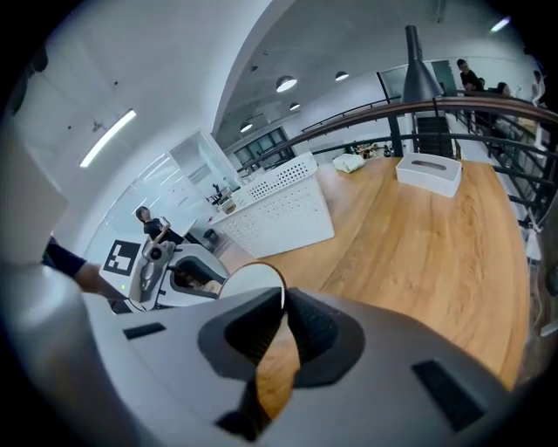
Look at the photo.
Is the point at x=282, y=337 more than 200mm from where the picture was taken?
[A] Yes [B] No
[A]
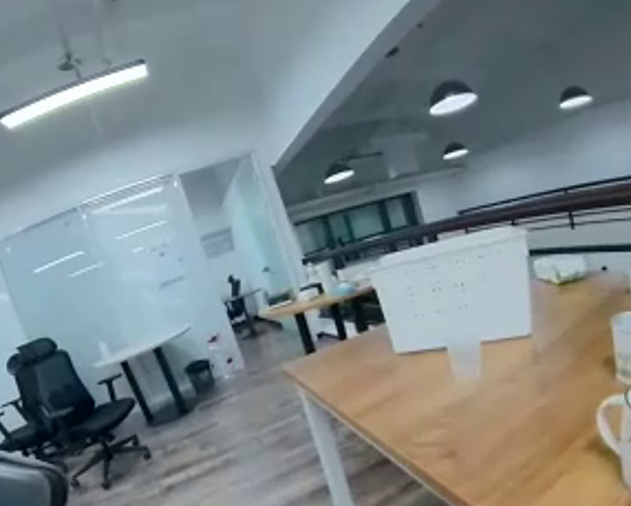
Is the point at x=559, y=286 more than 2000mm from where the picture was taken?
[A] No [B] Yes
[A]
